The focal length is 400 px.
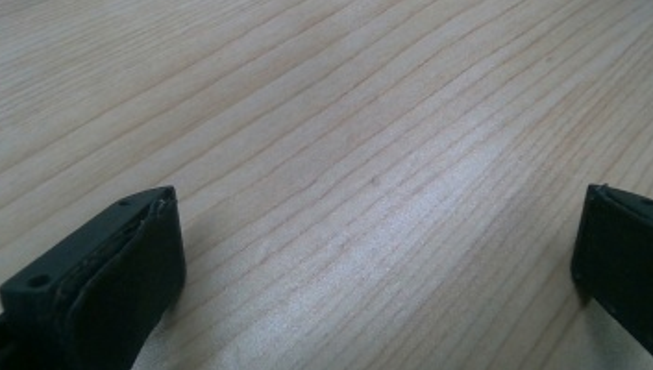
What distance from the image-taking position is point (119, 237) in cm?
6.6

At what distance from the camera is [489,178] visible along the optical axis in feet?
0.349

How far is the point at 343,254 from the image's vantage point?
0.326ft

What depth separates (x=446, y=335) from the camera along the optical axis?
0.091 meters

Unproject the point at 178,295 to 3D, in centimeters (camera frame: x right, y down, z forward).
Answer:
(-3.5, 2.6, 9.7)

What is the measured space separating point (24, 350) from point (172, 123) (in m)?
0.075

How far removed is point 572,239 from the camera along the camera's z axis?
3.88 inches

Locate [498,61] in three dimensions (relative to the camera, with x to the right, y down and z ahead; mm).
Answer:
(54, -38, 123)

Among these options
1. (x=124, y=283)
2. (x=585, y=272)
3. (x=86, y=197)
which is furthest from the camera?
(x=86, y=197)

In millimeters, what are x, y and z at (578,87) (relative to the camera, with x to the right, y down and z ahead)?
(76, -29, 118)

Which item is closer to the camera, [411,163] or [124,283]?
[124,283]

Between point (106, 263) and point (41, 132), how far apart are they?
0.079 meters

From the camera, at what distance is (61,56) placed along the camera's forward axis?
0.425 feet

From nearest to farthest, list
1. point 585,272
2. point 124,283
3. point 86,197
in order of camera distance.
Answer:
point 124,283 < point 585,272 < point 86,197

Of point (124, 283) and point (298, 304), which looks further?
point (298, 304)

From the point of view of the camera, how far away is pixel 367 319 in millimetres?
93

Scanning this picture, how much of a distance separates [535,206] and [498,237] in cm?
1.4

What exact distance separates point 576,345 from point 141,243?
9.3cm

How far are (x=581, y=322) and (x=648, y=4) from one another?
0.371 feet

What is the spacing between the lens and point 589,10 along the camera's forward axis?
0.430ft

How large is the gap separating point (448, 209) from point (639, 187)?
52mm

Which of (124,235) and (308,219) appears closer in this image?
(124,235)

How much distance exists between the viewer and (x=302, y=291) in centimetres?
9.6
